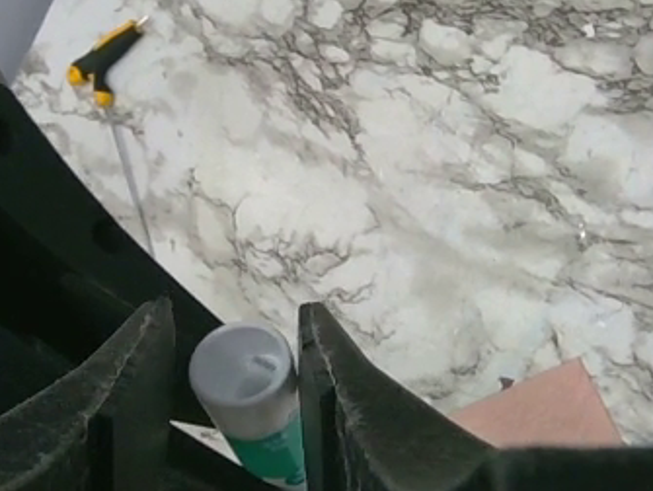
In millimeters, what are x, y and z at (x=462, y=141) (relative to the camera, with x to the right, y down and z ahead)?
(78, -61, 450)

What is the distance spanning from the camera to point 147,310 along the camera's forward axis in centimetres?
13.7

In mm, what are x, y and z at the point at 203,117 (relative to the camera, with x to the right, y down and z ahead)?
(-91, -94, 554)

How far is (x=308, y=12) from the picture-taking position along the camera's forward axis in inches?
20.58

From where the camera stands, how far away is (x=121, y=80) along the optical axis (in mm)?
607

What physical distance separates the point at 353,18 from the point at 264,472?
1.297 ft

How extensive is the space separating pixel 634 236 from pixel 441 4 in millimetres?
183

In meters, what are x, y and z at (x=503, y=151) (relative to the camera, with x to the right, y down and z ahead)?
(0.099, -0.053, 0.437)

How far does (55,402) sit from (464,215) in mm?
368

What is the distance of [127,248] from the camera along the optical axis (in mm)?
169

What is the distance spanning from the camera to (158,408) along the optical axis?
0.439 feet

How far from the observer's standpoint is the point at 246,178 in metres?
0.52

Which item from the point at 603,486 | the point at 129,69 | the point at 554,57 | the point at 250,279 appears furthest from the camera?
the point at 129,69

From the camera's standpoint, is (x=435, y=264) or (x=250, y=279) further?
(x=250, y=279)

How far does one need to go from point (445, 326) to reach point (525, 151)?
107mm

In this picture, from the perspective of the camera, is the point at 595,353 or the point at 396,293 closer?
the point at 595,353

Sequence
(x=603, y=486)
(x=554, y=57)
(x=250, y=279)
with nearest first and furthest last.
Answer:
(x=603, y=486), (x=554, y=57), (x=250, y=279)

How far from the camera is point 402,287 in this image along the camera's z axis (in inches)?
17.84

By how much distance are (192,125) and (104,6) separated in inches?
6.45

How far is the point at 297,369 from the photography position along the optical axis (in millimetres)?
145

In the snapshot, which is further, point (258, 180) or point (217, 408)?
point (258, 180)

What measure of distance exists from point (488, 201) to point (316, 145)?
0.12 meters

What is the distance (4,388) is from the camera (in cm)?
14.4
